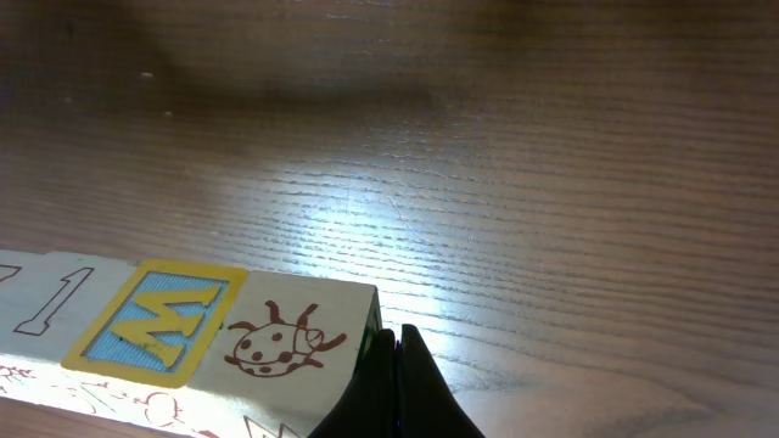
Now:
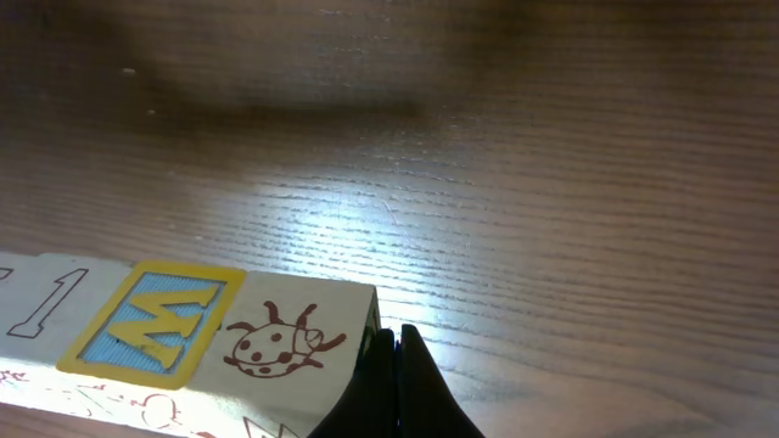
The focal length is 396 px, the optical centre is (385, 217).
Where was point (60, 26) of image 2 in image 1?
[83, 33]
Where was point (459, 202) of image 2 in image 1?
[462, 198]
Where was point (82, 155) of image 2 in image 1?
[104, 154]
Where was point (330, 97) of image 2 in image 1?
[337, 98]
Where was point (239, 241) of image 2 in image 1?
[251, 236]
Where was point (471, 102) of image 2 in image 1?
[473, 102]
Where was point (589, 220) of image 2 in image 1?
[589, 215]
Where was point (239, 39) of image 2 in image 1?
[250, 43]
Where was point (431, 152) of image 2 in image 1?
[434, 150]
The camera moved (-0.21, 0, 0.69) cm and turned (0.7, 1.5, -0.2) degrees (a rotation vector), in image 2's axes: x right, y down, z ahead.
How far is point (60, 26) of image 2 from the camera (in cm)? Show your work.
Same point in image 1: (83, 33)
Lens distortion: small
Corrected for the turn = (83, 33) rotated by (-0.7, -1.5, 0.2) degrees = (69, 34)
Disparity in x = 69 - 60 = 9 px, too small to triangulate
Estimated depth ≈ 15.9 cm
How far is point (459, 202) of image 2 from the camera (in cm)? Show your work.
Same point in image 1: (462, 198)
Lens distortion: small
Corrected for the turn = (462, 198) rotated by (-0.7, -1.5, 0.2) degrees = (451, 203)
Disparity in x = 451 - 459 = -8 px, too small to triangulate
Estimated depth ≈ 16.1 cm
